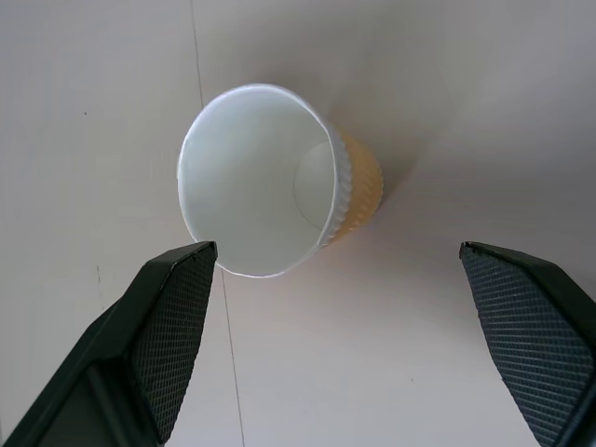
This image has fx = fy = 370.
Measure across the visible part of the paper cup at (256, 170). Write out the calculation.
True size ≈ 7.6 cm
Opposite edges: (199, 113), (328, 242)
Size in pixels = √((328 - 199)² + (242 - 113)²) = 182 px
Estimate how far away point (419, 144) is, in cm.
19.7
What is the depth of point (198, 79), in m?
0.27
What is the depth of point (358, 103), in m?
0.21
